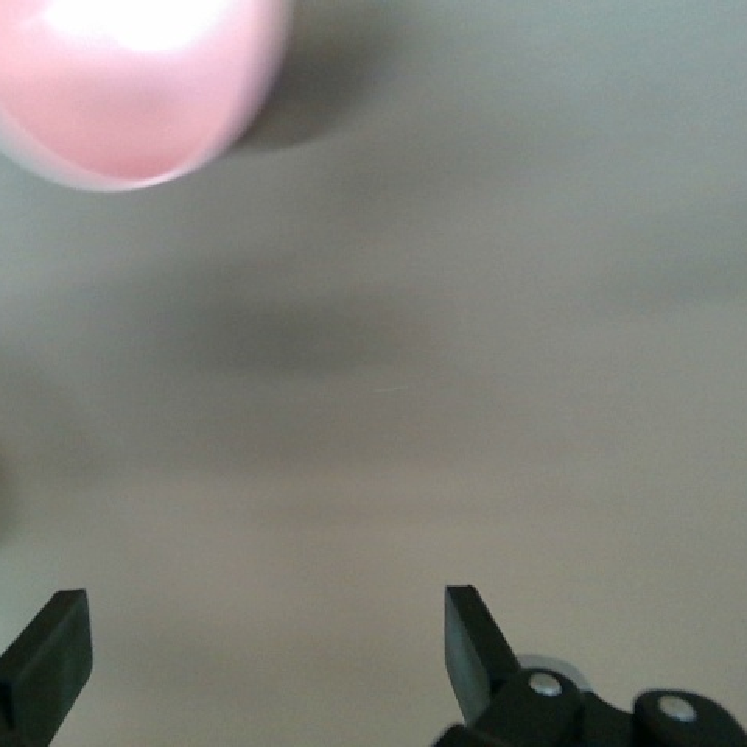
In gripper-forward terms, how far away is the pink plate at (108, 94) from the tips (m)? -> 0.130 metres.
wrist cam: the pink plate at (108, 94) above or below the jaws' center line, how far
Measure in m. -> 0.174 metres up.
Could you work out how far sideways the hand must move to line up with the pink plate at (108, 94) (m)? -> 0.080 metres to the left.
